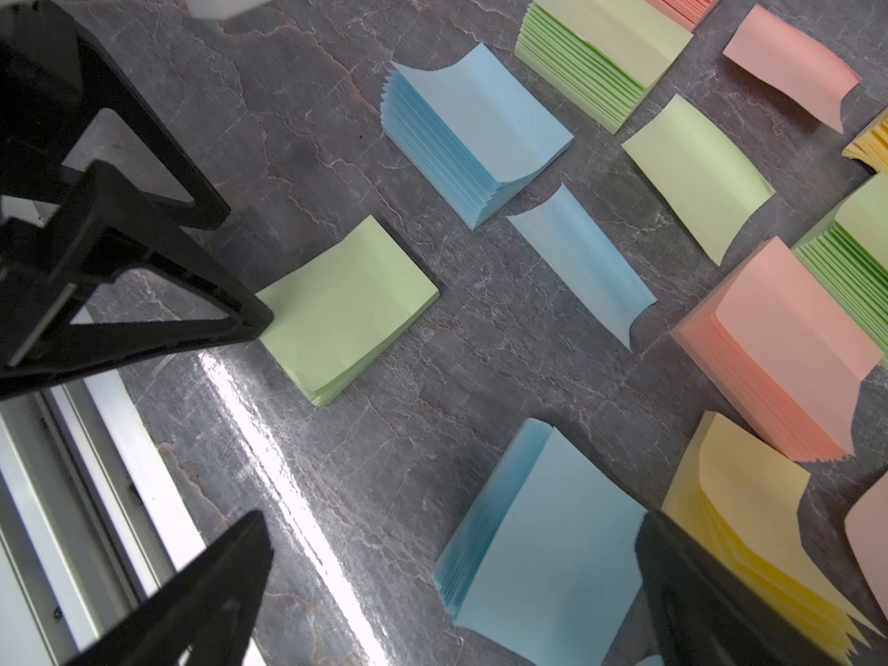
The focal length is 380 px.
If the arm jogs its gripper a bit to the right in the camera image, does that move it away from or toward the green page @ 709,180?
toward
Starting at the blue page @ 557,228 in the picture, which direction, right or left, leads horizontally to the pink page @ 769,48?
right
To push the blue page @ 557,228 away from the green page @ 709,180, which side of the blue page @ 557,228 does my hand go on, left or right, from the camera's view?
right
